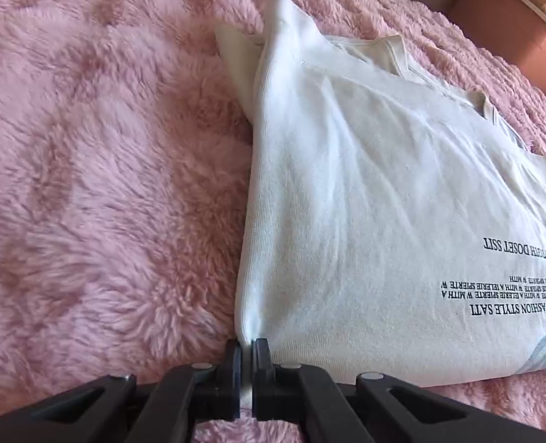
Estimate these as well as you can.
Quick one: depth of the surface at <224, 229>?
The surface at <224, 229> appears at a camera distance of 0.165 m.
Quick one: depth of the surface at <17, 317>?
The surface at <17, 317> appears at a camera distance of 0.108 m.
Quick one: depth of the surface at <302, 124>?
The surface at <302, 124> appears at a camera distance of 0.206 m.
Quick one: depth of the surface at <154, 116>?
The surface at <154, 116> appears at a camera distance of 0.182 m.
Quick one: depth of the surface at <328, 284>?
The surface at <328, 284> appears at a camera distance of 0.159 m.
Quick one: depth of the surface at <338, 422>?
The surface at <338, 422> appears at a camera distance of 0.068 m.
